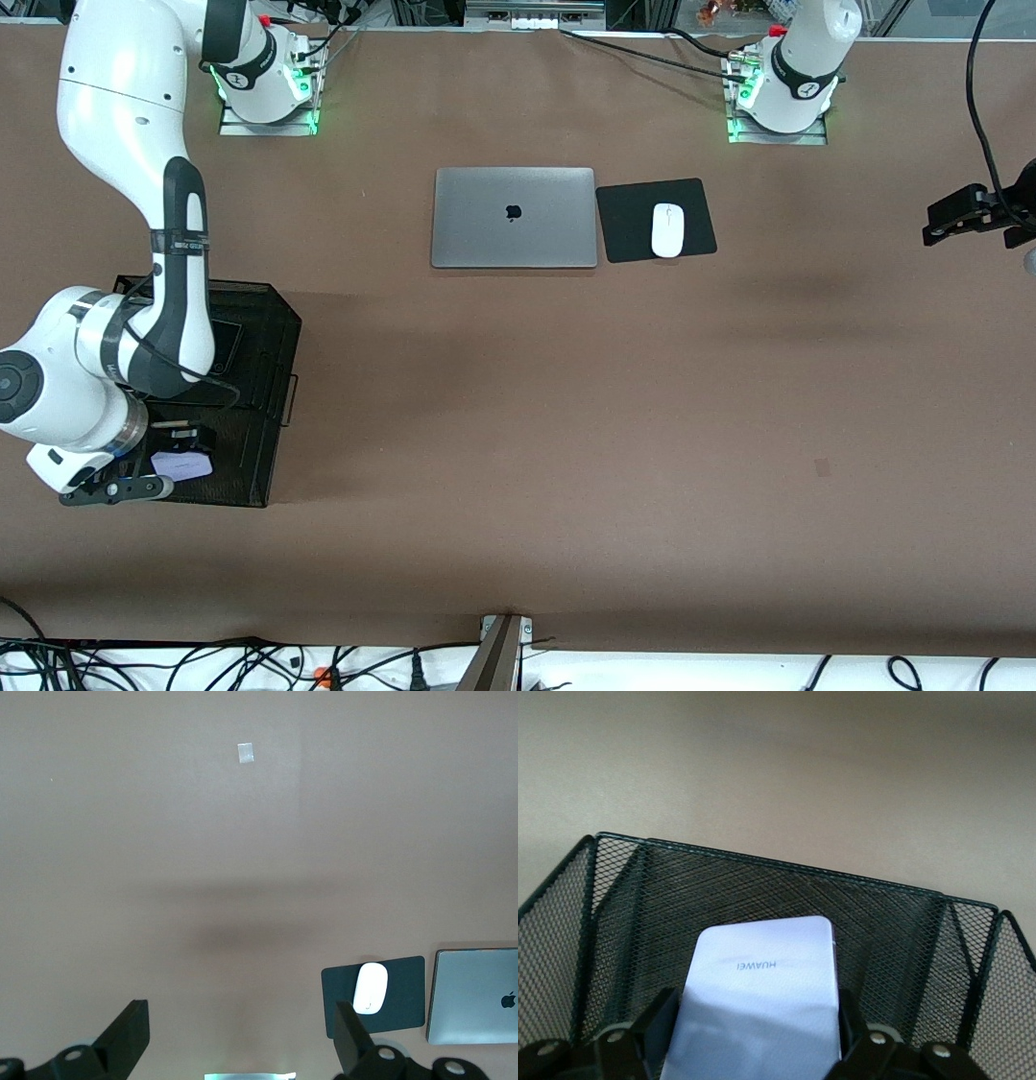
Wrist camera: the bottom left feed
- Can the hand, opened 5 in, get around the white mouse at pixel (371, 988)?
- yes
